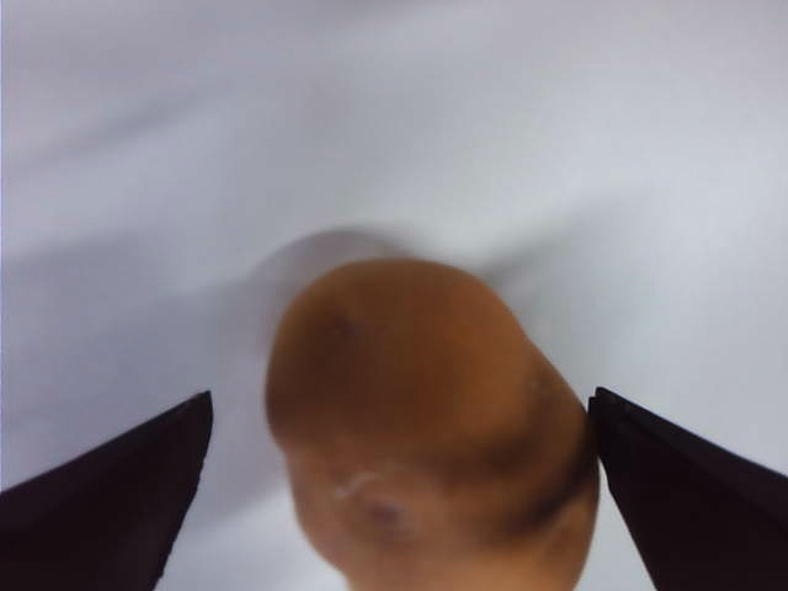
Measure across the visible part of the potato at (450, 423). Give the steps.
True size ≈ 6.6 cm
Endpoints: (269, 423), (586, 423)
Size in the image = 586 - 269 = 317 px
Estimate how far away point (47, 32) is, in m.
0.142
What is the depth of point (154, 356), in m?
0.150
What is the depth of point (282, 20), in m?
0.152
